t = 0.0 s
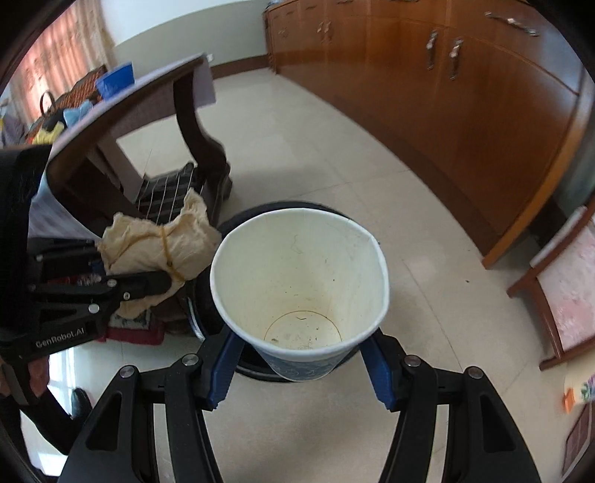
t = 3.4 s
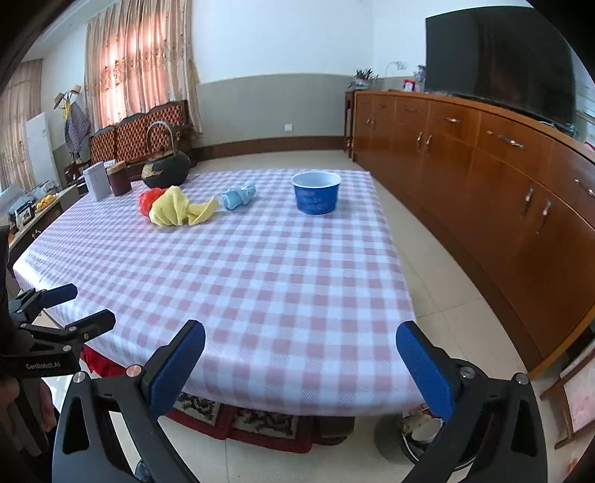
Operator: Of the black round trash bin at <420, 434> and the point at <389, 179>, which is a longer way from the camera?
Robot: The point at <389, 179>.
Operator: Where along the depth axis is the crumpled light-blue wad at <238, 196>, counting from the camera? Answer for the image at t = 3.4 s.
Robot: 0.384 meters.
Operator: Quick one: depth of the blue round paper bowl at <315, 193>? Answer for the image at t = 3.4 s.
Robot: 0.341 meters.
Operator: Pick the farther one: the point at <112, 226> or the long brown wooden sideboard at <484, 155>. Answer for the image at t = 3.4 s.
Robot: The long brown wooden sideboard at <484, 155>.
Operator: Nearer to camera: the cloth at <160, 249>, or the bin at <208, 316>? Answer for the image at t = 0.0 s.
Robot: The cloth.
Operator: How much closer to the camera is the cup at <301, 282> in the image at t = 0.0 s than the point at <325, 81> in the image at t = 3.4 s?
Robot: 1.895 meters.
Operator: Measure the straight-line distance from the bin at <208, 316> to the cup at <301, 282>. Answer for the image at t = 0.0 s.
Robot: 0.182 meters.
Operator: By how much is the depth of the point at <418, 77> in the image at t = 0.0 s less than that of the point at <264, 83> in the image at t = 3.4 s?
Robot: 1.523 meters.
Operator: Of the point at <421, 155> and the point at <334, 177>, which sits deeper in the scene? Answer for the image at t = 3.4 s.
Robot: The point at <421, 155>.
